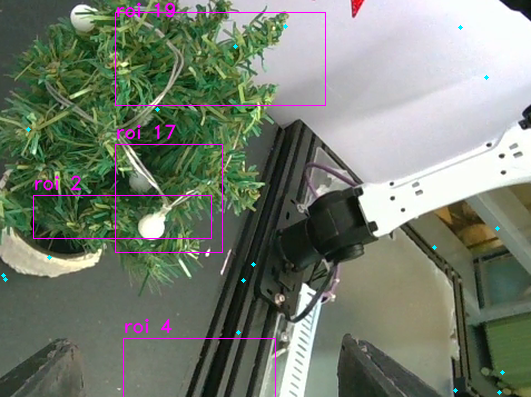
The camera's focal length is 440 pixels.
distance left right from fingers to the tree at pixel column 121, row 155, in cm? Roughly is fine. 5 cm left, more or less.
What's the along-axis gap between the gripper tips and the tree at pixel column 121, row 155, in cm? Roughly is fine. The tree at pixel column 121, row 155 is 15 cm ahead.
